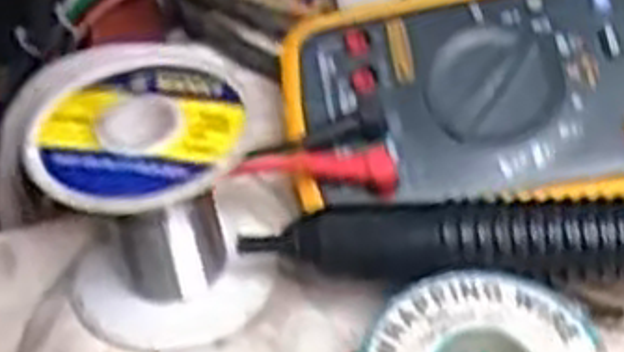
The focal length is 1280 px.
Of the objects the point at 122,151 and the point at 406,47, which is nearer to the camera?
the point at 122,151

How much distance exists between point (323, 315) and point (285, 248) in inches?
0.92

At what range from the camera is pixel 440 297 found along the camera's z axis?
0.362 m

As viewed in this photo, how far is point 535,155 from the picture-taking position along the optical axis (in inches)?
15.69

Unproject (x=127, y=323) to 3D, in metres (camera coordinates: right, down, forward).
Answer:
(-0.057, 0.045, 0.399)

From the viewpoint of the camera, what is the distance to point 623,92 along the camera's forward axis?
404mm

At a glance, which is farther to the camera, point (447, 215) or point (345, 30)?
point (345, 30)

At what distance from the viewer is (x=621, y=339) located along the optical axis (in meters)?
0.390

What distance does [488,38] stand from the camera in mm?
415

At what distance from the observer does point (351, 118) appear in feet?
1.313

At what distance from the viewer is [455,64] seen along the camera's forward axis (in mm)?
412

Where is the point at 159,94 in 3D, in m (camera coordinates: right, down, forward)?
(-0.045, -0.024, 0.380)

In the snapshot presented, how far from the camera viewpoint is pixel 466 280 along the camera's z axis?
0.365 m

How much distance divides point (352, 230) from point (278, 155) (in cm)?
3.4

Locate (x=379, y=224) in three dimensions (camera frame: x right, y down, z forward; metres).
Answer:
(0.020, 0.015, 0.385)

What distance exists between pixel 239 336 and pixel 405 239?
5.8 cm

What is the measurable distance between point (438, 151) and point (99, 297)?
116mm

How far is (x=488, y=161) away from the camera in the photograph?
0.397 m

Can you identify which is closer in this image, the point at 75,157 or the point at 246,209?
the point at 75,157

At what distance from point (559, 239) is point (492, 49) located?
7.5 centimetres

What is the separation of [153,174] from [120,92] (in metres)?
0.039
